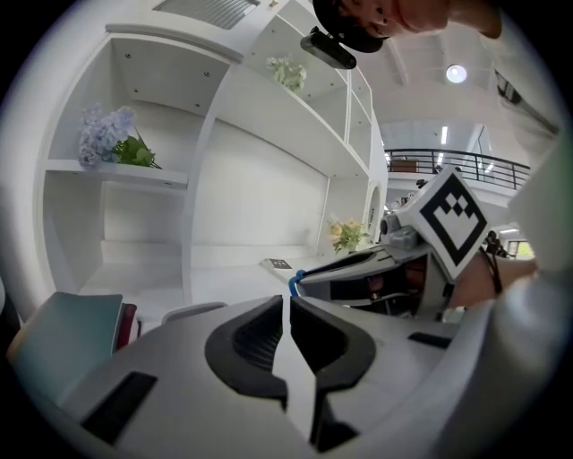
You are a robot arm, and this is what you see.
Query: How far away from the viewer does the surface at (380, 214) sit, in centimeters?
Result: 174.9 centimeters
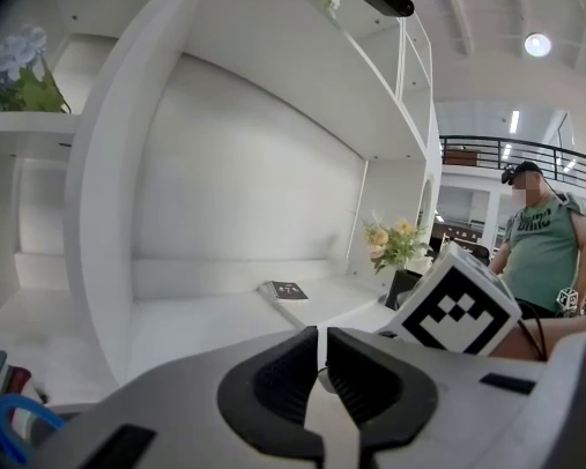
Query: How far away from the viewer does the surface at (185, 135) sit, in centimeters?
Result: 30.9 centimeters
